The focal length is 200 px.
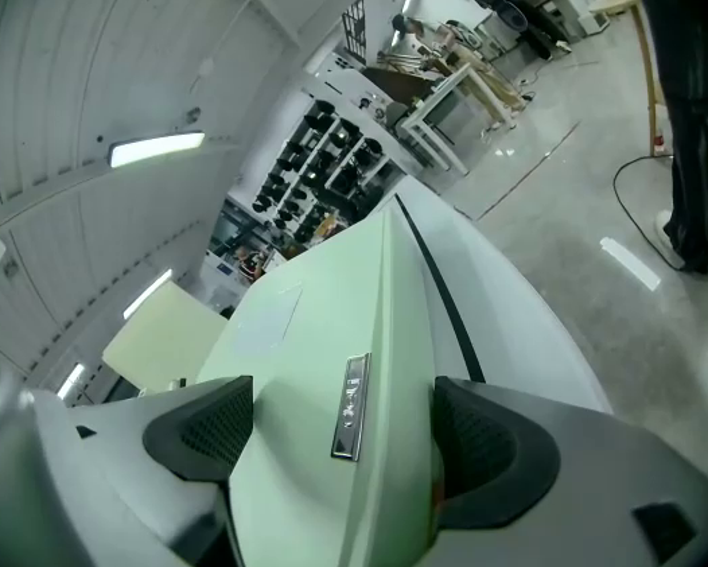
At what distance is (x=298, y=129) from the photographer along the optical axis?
93.43 inches

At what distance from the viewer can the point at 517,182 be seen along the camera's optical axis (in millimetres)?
1159

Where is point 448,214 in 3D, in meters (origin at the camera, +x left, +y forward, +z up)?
(-0.108, 0.214, 0.077)

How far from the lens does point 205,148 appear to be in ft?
6.830

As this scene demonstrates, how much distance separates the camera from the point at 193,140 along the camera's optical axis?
156.4 centimetres

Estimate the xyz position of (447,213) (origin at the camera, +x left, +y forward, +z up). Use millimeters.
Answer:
(-109, 219, 80)

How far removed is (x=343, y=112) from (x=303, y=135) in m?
0.692

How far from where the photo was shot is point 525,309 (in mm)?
97

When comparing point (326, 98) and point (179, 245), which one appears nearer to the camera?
point (326, 98)

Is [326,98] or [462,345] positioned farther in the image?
[326,98]

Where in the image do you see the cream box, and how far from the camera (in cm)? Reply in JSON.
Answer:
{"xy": [172, 338], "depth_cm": 33.9}

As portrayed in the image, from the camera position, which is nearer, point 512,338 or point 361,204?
point 512,338

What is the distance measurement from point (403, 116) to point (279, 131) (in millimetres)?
6592

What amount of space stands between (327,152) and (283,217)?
48.19 inches

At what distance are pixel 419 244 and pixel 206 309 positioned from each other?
1.631ft

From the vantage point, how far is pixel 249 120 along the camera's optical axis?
267.7 cm

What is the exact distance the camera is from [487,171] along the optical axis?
150.7 centimetres

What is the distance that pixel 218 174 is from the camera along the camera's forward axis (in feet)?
10.398
